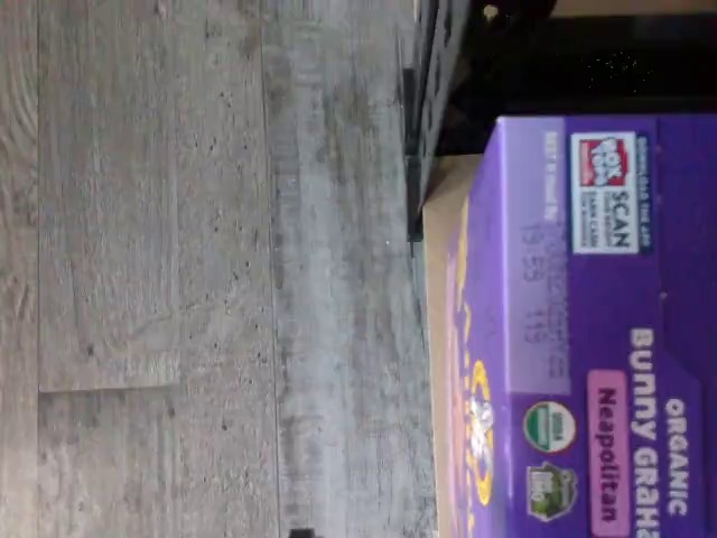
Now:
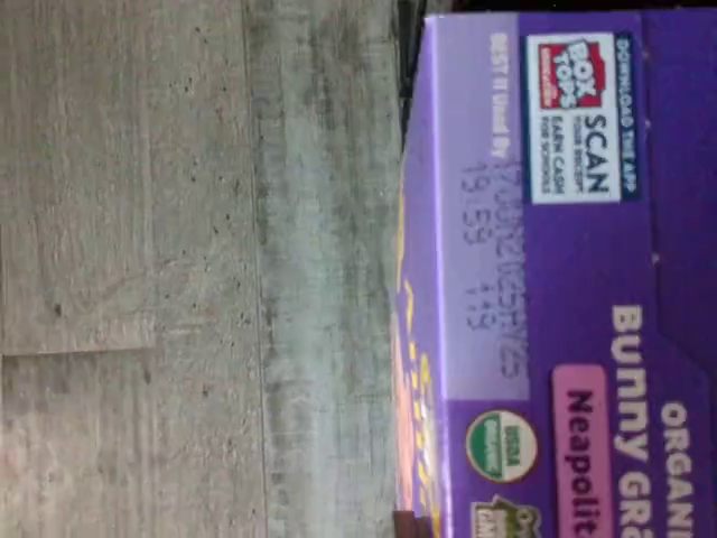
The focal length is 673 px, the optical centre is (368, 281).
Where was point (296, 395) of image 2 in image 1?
[308, 429]
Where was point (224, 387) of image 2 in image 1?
[242, 422]
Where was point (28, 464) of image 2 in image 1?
[60, 494]
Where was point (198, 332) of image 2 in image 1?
[219, 370]
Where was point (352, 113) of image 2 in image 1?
[361, 169]
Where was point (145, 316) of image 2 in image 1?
[170, 355]
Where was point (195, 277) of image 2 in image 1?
[216, 319]
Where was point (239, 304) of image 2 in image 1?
[256, 344]
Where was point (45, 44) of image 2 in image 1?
[82, 107]
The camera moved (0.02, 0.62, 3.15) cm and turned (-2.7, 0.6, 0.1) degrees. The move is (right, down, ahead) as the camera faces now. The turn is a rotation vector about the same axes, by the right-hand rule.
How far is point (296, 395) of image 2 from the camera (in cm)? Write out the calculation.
Same point in image 1: (308, 429)
Lens distortion: small
Corrected for the turn = (308, 429) rotated by (2.7, -0.6, -0.1) degrees = (302, 396)
Shift in x = 302 − 296 = 6 px, too small to triangulate
Estimated depth ≈ 37.4 cm
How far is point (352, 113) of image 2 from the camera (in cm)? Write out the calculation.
Same point in image 1: (361, 169)
Lens distortion: small
Corrected for the turn = (361, 169) rotated by (2.7, -0.6, -0.1) degrees = (354, 136)
Shift in y = 136 − 113 = 23 px
Pixels from centre = 136 − 281 = -145 px
Depth = (focal length × move down − pixels from centre × move ahead) ÷ shift = (673 × 0.62 − (-145) × 3.15) ÷ 23 = (417.26 − (-456.75)) ÷ 23 = 874.01 ÷ 23 = 38.0 cm
